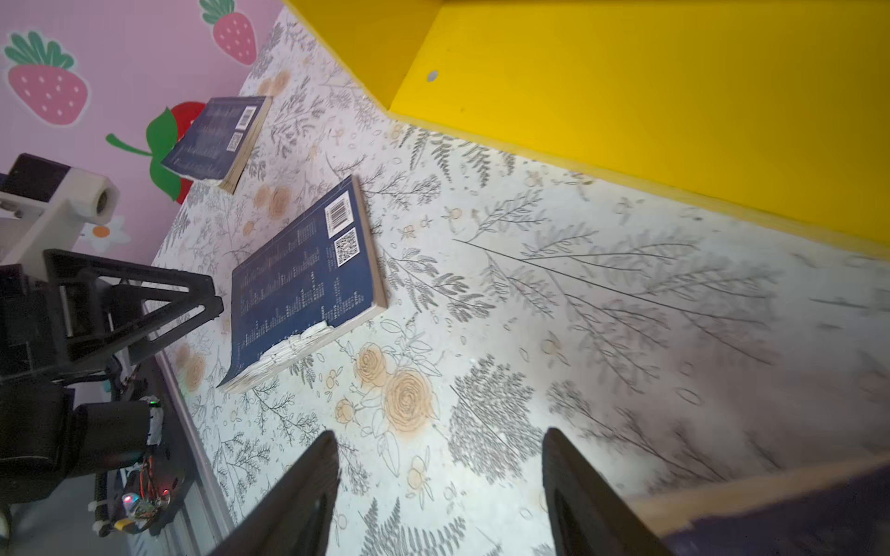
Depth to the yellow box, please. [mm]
141
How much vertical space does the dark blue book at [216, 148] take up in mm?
21
